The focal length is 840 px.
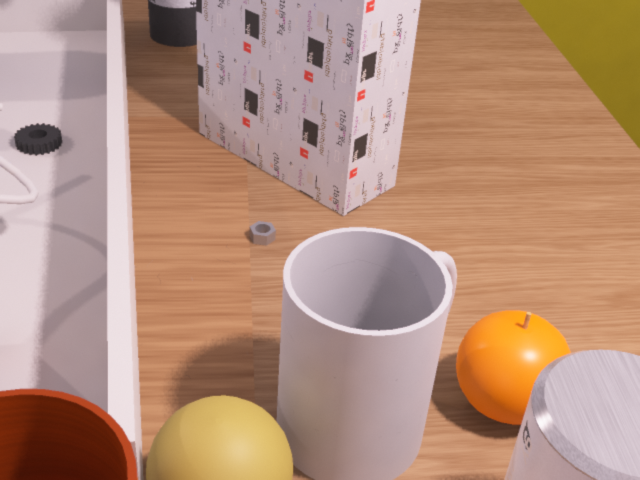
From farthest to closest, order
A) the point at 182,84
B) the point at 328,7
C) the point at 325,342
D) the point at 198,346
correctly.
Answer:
the point at 182,84 > the point at 328,7 > the point at 198,346 > the point at 325,342

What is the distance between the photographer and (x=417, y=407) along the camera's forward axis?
0.40 meters

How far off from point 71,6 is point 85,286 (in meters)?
0.40

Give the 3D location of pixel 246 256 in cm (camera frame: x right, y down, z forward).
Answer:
(-5.0, 1.1, 56.5)

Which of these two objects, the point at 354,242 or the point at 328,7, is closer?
the point at 354,242

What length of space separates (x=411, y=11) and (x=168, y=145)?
231mm

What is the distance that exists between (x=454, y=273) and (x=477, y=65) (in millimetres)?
444

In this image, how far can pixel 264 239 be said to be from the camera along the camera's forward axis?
573 millimetres

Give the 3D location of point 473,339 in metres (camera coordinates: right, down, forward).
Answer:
(0.082, 0.053, 0.445)

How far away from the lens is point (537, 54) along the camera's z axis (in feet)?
2.84

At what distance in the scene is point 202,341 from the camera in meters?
0.50

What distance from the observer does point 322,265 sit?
16.66 inches

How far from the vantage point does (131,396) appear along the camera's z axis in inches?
14.18

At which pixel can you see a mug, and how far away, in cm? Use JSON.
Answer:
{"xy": [353, 374], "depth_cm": 37.2}

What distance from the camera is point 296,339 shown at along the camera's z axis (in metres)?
0.38

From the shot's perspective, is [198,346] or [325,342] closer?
[325,342]

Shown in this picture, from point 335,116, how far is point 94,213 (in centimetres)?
18.2

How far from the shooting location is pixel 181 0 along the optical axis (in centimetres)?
79.9
